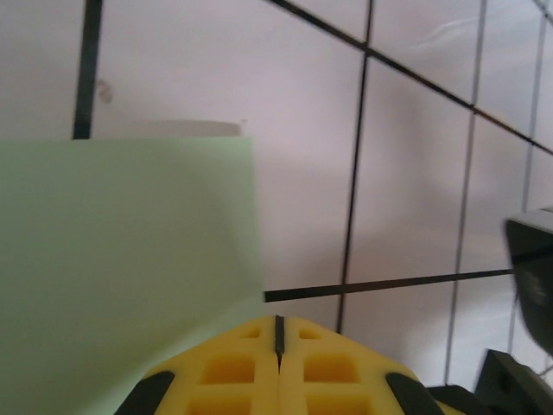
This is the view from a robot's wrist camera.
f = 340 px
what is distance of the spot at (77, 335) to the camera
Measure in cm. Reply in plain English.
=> Looking through the camera, the spot at (77, 335) is about 8.5 centimetres away.
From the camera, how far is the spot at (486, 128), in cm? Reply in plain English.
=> The distance between the lens and the spot at (486, 128) is 21.4 centimetres.
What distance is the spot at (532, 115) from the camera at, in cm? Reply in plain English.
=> The z-distance from the camera to the spot at (532, 115) is 26.1 centimetres.
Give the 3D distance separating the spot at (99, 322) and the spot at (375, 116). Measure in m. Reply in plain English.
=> Measured in 3D, the distance from the spot at (99, 322) to the spot at (375, 116) is 0.128 metres.
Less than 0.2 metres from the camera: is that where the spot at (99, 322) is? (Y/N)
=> Y.
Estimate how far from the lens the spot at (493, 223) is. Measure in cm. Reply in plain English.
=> Looking through the camera, the spot at (493, 223) is about 23.0 centimetres away.
